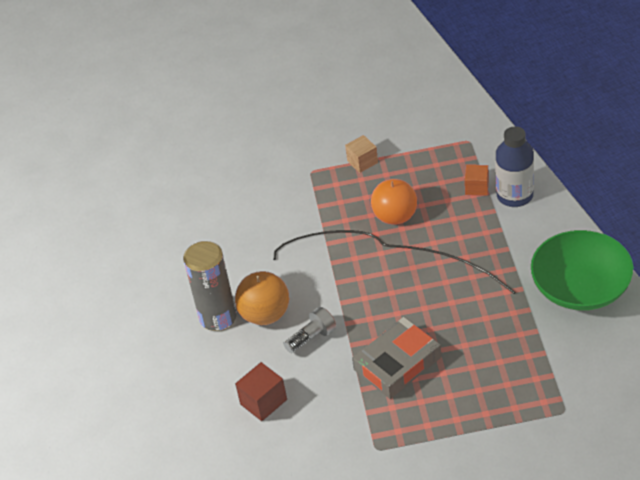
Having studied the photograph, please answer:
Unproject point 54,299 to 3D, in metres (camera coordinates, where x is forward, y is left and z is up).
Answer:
(2.056, 0.378, -0.085)

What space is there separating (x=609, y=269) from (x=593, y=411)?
0.767ft

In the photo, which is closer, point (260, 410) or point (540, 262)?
point (260, 410)

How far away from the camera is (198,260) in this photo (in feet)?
6.218

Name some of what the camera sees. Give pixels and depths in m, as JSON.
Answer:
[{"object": "cube", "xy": [476, 180], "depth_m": 2.083}, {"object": "bowl", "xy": [581, 269], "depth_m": 1.986}]

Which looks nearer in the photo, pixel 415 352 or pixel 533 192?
pixel 415 352

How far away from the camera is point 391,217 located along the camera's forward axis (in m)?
2.050

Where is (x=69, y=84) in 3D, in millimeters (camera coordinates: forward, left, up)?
(2374, 412, 256)

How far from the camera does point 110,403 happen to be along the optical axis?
1920mm

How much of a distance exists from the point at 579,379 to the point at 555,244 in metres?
0.215

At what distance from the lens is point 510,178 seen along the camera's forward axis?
2042 mm

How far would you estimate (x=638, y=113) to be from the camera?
3.267m

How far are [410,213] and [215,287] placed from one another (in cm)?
31.9

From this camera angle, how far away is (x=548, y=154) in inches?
126.34

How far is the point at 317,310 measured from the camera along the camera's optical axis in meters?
1.943

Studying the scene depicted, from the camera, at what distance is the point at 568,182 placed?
314.5cm

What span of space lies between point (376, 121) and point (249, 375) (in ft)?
1.789
